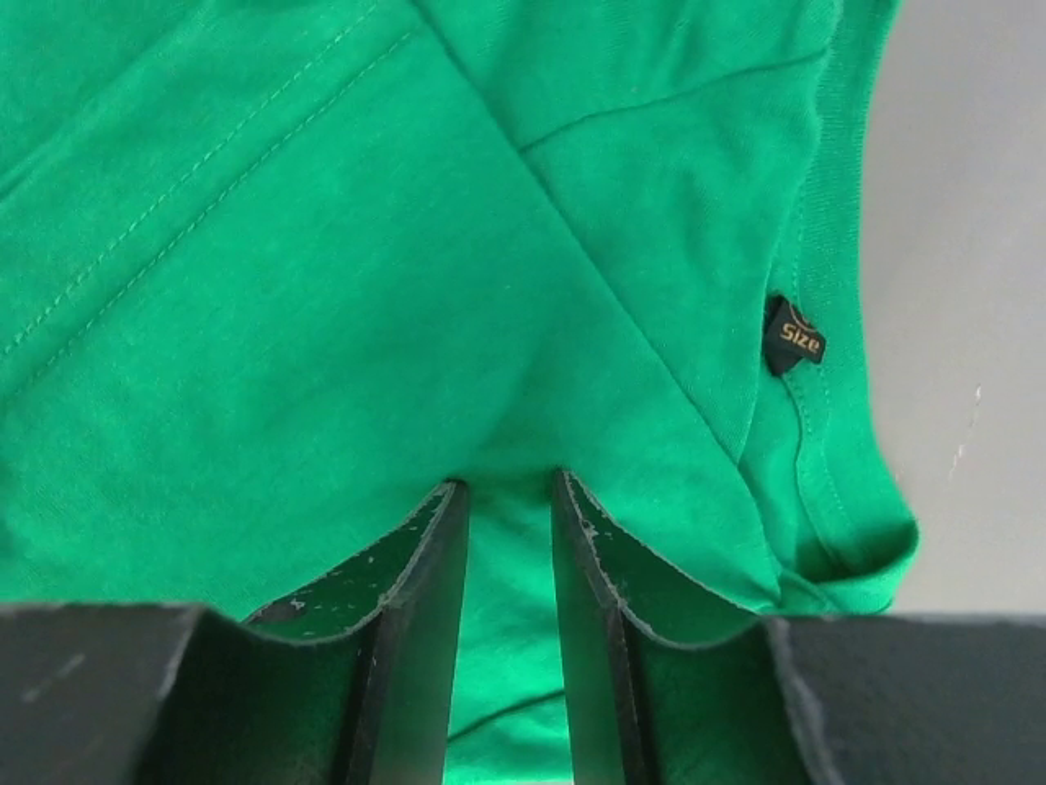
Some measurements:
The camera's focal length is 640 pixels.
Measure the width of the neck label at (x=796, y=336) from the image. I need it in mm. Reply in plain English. The span of the neck label at (x=796, y=336) from edge to edge is 13 mm.
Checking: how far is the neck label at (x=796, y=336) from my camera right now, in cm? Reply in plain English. Seen from the camera, the neck label at (x=796, y=336) lies at a depth of 15.5 cm.
